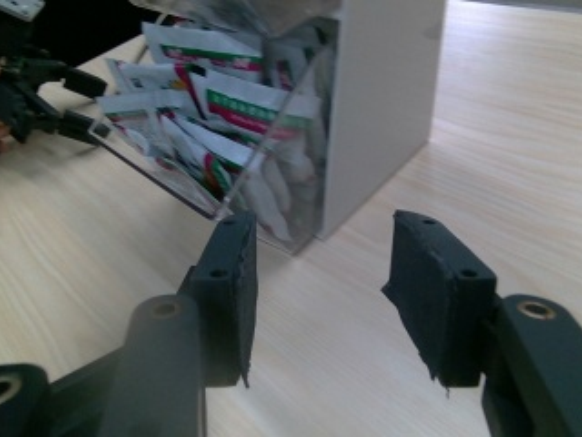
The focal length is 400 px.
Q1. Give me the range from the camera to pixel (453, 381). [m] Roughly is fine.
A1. About 0.08 m

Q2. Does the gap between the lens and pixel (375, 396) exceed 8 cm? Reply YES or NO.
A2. YES

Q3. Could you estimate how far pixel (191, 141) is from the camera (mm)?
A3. About 202 mm

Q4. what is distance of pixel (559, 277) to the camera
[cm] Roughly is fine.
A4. About 21 cm

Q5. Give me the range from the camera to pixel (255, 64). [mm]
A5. About 190 mm

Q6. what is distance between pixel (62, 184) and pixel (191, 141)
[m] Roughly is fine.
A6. About 0.21 m

